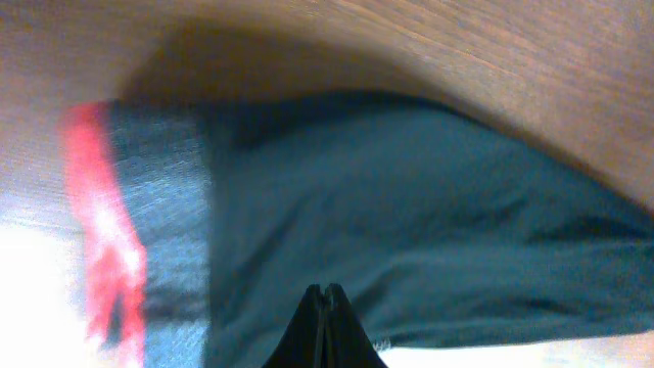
[INFO] the point at (73, 153) camera range: 17.6 centimeters
[INFO] extra camera distance the point at (408, 192) compared to the point at (20, 112): 7.9 centimeters
[INFO] camera-to-point at (300, 32) distance: 18.1 centimeters
[INFO] the point at (446, 92) observed depth: 21.7 centimeters
[INFO] depth reading for the point at (160, 226): 20.3 centimeters
[INFO] the point at (277, 106) to the point at (300, 32) dist: 4.3 centimeters
[INFO] the point at (277, 106) depth value: 19.4 centimeters
